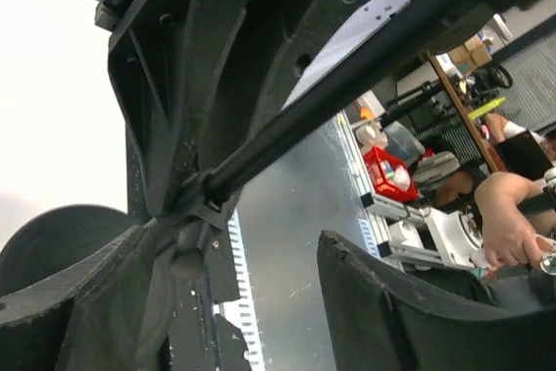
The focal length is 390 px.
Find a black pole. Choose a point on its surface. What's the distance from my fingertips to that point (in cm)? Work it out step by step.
Where the fingertips would meet: at (234, 234), depth ≈ 14.9 cm
Black pole: at (406, 33), depth ≈ 9.2 cm
Forward = object depth - fingertip depth = 9.2 - 14.9 = -5.7 cm
Right of the fingertips ≈ 4.3 cm
Down from the fingertips ≈ -5.5 cm
Distance = sqrt(forward^2 + right^2 + down^2) = sqrt((-5.7)^2 + 4.3^2 + (-5.5)^2) = 9.0 cm
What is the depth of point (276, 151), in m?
0.126
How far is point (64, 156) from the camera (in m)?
0.409
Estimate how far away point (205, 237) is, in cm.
14.1
